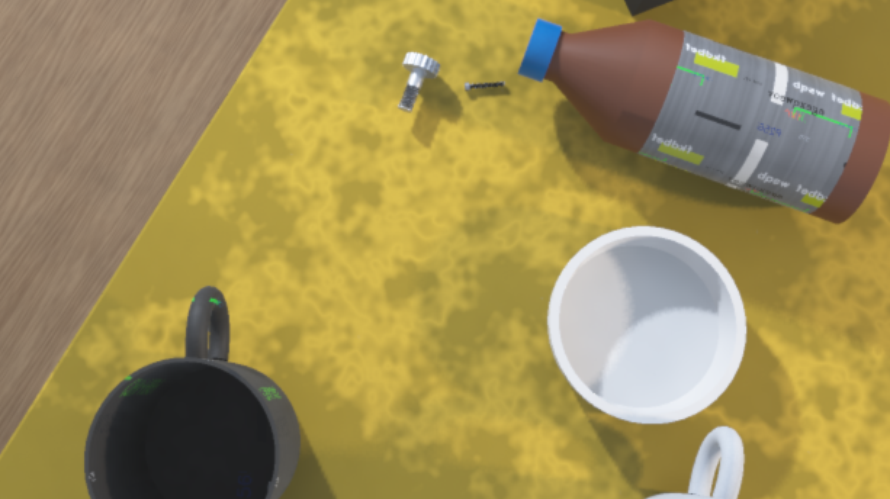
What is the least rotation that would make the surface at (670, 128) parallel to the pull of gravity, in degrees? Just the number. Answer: 45
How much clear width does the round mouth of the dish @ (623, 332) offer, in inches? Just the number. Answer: 3
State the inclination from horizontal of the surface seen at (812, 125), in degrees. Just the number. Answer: 2
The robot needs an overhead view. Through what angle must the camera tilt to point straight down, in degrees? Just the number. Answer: 7
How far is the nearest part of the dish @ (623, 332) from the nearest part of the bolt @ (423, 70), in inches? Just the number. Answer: 4
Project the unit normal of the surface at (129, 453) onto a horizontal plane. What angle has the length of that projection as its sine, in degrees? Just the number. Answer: 89
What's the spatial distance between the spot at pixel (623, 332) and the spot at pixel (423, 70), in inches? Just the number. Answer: 7
